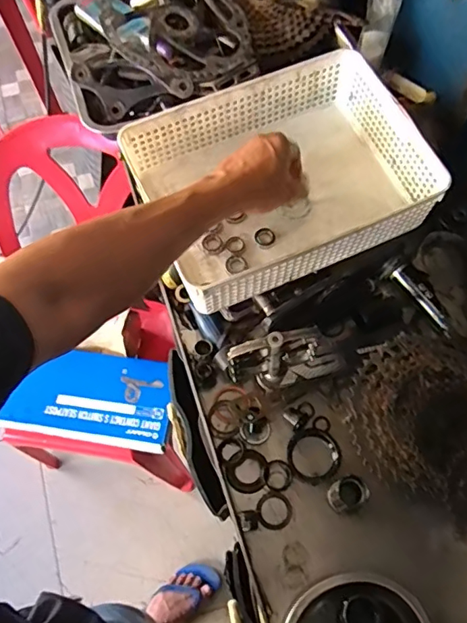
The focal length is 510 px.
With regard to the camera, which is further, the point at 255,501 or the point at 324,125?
the point at 324,125

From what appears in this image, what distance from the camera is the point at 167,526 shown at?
1313 millimetres

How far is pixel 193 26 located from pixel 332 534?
664mm

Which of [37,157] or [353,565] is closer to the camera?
[353,565]

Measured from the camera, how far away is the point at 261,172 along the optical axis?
0.542 meters

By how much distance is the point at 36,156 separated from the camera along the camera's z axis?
938 mm

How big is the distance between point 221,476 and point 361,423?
171mm

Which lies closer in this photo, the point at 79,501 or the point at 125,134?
the point at 125,134

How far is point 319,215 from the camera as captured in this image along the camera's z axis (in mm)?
669

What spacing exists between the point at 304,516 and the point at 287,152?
1.306ft

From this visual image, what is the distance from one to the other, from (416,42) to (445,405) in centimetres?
49.4

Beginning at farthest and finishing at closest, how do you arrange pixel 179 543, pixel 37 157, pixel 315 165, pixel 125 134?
pixel 179 543
pixel 37 157
pixel 315 165
pixel 125 134

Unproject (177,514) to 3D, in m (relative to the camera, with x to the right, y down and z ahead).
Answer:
(-0.148, 0.539, 1.317)

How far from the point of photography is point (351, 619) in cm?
47.7

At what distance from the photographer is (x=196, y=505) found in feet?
4.299

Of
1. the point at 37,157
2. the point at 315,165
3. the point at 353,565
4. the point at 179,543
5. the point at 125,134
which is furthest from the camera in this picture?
the point at 179,543

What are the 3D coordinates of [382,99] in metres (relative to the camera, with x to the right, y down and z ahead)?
(0.187, -0.264, 0.655)

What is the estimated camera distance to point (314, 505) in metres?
0.550

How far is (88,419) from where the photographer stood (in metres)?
0.963

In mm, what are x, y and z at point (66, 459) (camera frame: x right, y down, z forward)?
(-462, 411, 1387)

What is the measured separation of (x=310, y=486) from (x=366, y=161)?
42.3 cm

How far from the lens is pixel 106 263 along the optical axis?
424 millimetres

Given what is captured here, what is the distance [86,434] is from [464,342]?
2.262 feet
